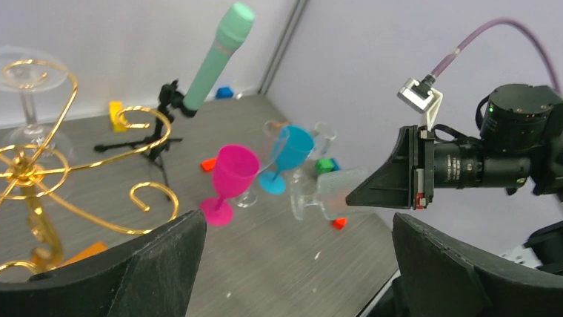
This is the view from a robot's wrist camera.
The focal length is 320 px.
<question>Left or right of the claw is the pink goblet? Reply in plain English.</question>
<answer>To line up with the pink goblet, the gripper must shift left.</answer>
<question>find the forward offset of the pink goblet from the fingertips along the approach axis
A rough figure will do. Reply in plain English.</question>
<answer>The along-axis distance from the fingertips to the pink goblet works out to 286mm.</answer>
